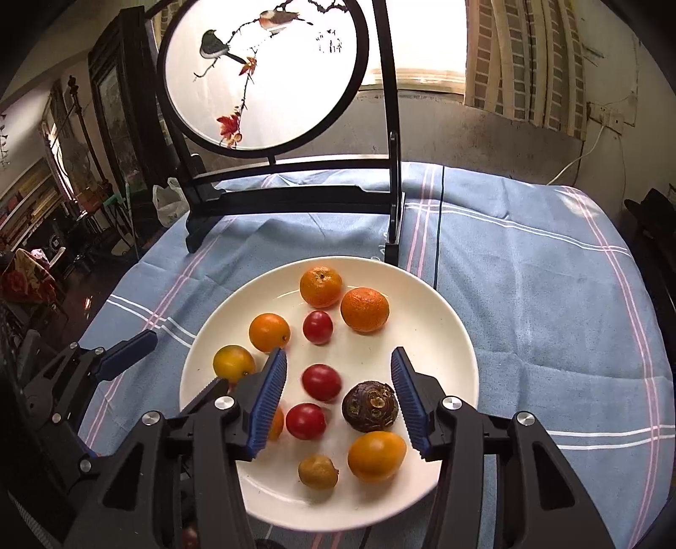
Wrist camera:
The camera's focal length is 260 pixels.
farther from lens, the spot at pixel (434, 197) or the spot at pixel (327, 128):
spot at pixel (434, 197)
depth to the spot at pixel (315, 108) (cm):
26
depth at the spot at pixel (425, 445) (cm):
6
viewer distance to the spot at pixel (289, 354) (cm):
24
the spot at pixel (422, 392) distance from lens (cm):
8
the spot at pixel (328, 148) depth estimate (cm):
97
